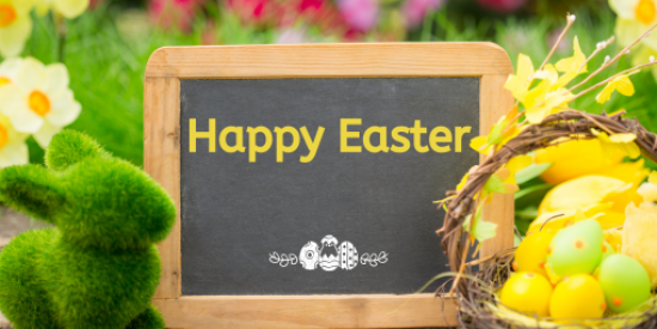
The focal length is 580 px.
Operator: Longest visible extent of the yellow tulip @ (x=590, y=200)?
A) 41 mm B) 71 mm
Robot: B
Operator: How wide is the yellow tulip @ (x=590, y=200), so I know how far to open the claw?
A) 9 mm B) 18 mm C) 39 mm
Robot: C
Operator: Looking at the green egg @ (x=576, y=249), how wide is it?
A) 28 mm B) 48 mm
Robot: A
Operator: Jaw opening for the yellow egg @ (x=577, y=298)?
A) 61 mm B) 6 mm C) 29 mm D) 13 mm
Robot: C
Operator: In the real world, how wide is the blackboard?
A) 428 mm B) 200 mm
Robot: B
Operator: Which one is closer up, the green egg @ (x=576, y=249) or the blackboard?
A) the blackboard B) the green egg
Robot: B
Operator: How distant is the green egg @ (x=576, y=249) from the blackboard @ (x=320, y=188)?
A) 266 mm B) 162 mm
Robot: B
